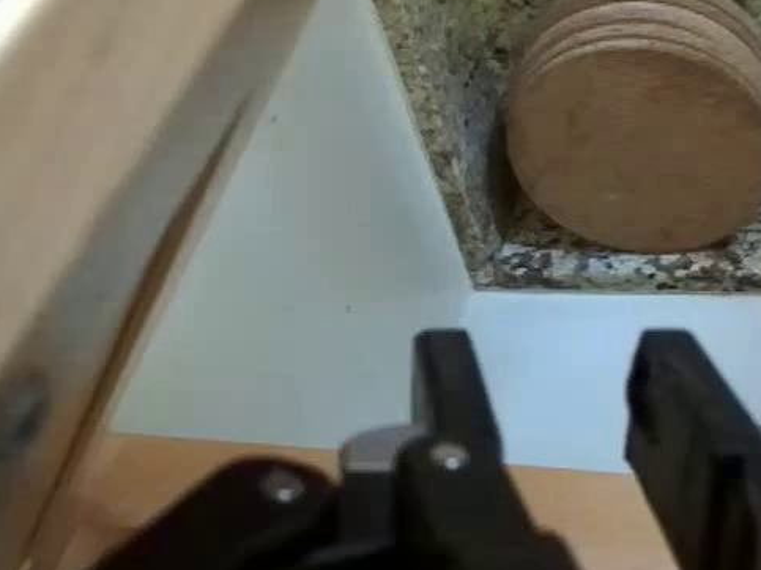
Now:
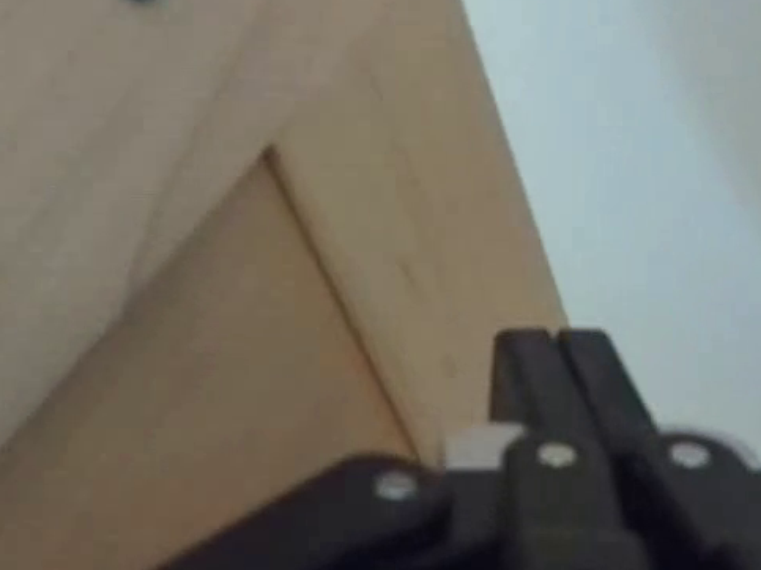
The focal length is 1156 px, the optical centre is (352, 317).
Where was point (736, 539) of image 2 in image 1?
on the gripper
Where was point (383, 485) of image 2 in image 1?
on the gripper
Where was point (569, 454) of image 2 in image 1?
on the gripper
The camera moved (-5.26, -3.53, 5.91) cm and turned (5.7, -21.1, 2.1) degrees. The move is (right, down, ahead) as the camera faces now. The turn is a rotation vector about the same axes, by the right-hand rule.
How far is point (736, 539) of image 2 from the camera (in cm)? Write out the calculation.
In image 1: it moves with the camera, so can't triangulate
Depth ≈ 10.6 cm
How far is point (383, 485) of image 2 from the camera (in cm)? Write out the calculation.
In image 1: it moves with the camera, so can't triangulate
Depth ≈ 11.9 cm
